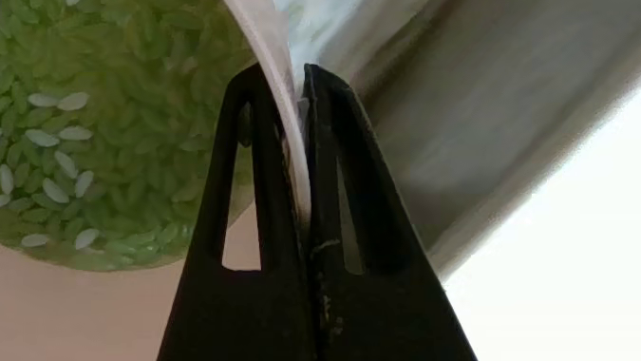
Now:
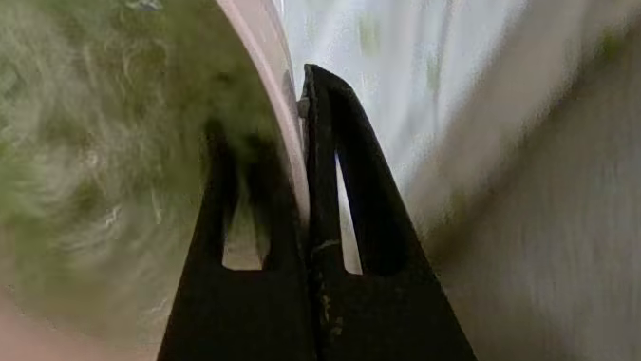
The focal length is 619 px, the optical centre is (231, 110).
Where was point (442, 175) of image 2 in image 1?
out of view
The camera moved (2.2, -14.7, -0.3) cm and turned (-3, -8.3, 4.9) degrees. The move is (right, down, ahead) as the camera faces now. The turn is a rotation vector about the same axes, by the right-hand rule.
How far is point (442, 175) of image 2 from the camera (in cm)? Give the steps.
Match in image 1: out of view, so can't triangulate
Depth ≈ 38.5 cm
